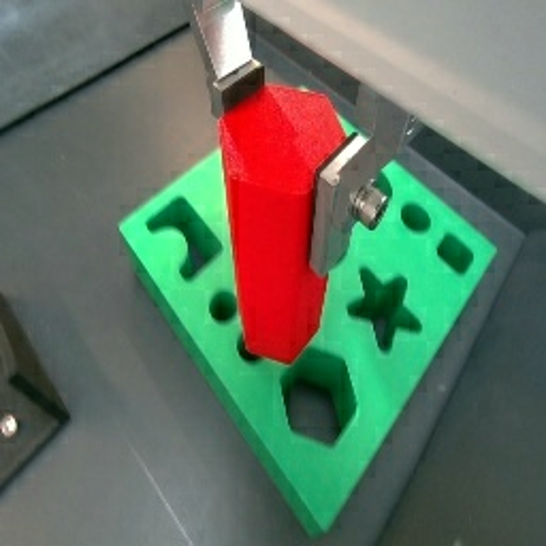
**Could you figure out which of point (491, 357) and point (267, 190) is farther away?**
point (491, 357)

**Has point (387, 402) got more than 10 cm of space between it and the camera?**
yes

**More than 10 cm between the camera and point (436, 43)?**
no

